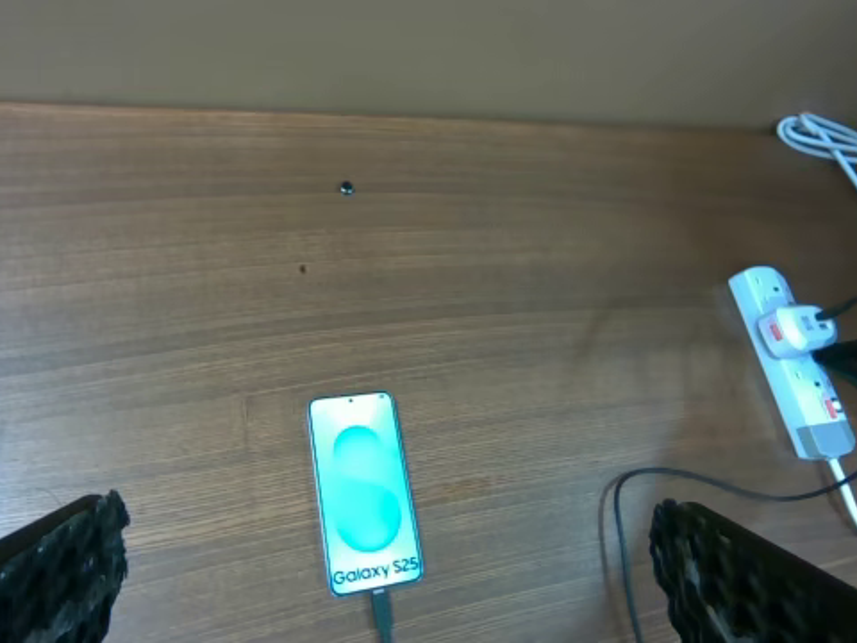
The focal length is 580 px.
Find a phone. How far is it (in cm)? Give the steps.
Position in the image: (372, 547)
Edges: (350, 396), (377, 587)
Size in the image = √((377 − 350)² + (587 − 396)²) = 193 px
Real size ≈ 14.2 cm
Depth = focal length × real size ÷ size in the image = 580 × 14.2 ÷ 193 = 42.7 cm
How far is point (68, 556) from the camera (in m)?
0.08
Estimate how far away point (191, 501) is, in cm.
41.1
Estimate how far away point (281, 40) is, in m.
0.49
